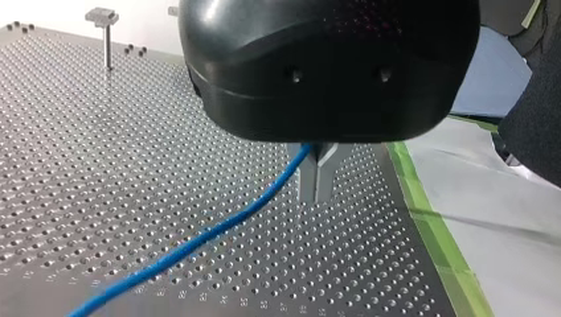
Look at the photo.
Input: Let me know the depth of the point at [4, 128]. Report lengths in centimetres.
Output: 54.7 centimetres from the camera.
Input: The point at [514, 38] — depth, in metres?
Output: 1.285 metres.
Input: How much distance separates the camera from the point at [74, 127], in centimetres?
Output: The camera is 58.7 centimetres from the point at [74, 127].
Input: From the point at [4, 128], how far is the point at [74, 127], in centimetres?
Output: Just about 8.6 centimetres.
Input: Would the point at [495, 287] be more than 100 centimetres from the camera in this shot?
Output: no
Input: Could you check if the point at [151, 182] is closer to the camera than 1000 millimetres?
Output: yes
